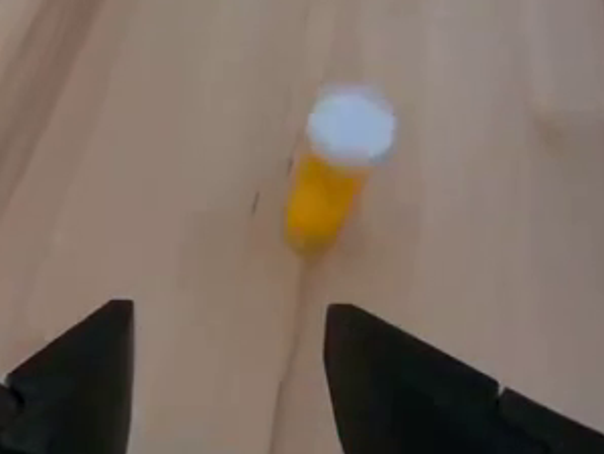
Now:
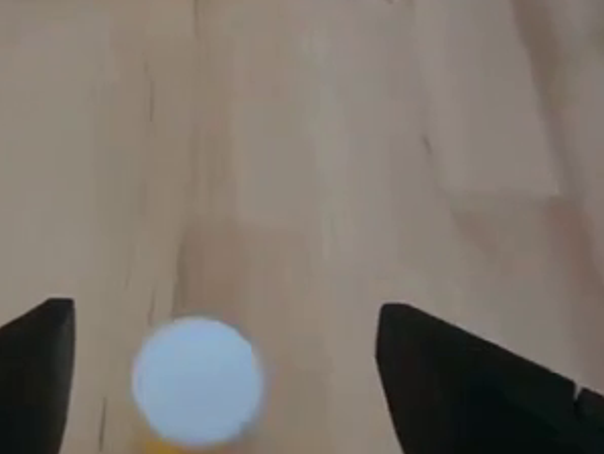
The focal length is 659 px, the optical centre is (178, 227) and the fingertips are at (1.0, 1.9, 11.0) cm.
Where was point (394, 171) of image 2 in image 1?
[490, 89]
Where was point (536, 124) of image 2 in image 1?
out of view
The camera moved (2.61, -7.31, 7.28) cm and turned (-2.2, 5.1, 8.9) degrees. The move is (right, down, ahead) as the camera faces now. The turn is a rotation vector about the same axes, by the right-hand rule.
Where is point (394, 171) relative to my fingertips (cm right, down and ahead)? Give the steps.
In image 1: (490, 89)
Lens distortion: small
Corrected for the turn = (490, 89) rotated by (2.2, -5.1, -8.9) degrees = (398, 27)
Parallax in y = 27 - 171 = -144 px
Pixels from centre = 27 - 227 = -200 px
Depth = (focal length × move down - pixels from centre × move ahead) / parallax = (659 × (-7.31) - (-200) × 7.28) / (-144) = (-4817.29 - (-1456)) / (-144) = -3361.29 / (-144) = 23.3 cm
Right of the camera = (x - centre x) × depth / focal length = (394 - 178) × 23.3 / 659 = 7.6 cm
Down from the camera = (y - centre y) × depth / focal length = (171 - 227) × 23.3 / 659 = -2.0 cm
Offset = (right, down, depth) - fingertips = (7.6, -2.0, 23.3) - (1.0, 1.9, 11.0) = (6.6, -3.9, 12.3) cm
Would closing now pinch that exact spot? no
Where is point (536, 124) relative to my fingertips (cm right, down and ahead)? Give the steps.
In image 1: out of view, so can't triangulate
Depth by eye ≈ 24.2 cm
Right of the camera = (x - centre x) × depth / focal length = (536 - 178) × 24.2 / 659 = 13.1 cm
Down from the camera = (y - centre y) × depth / focal length = (124 - 227) × 24.2 / 659 = -3.8 cm
Offset = (right, down, depth) - fingertips = (13.1, -3.8, 24.2) - (1.0, 1.9, 11.0) = (12.1, -5.7, 13.2) cm
Would closing now pinch that exact spot? no
